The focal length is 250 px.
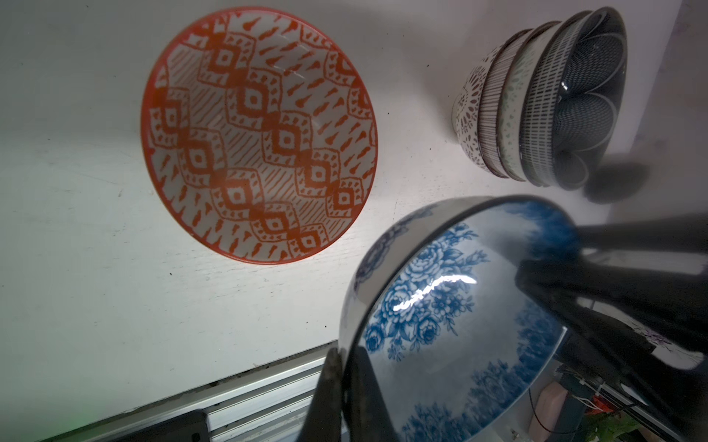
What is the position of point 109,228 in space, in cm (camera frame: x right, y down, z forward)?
(-15.9, 0.6, 16.3)

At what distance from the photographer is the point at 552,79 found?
0.502 ft

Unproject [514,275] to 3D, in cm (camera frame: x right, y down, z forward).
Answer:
(8.6, 2.8, 12.9)

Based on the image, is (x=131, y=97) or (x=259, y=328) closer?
(x=131, y=97)

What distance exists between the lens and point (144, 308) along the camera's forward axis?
7.31 inches

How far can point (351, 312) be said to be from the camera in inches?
3.43

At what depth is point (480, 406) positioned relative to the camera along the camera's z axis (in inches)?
5.24

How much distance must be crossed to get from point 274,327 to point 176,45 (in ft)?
0.708

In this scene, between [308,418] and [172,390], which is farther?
[172,390]

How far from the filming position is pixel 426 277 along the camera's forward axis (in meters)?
0.137

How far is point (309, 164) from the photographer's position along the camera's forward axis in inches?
7.21

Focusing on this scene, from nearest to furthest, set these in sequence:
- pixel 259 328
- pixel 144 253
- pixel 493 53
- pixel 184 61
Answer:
pixel 184 61
pixel 144 253
pixel 493 53
pixel 259 328

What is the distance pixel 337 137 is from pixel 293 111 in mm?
34

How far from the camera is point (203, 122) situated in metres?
0.142

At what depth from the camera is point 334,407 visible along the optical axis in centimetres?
6.6

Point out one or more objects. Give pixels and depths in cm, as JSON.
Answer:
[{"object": "orange bowl", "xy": [261, 133], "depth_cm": 16.8}]

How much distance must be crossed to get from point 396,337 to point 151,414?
0.744 ft

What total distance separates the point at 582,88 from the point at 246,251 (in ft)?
0.954
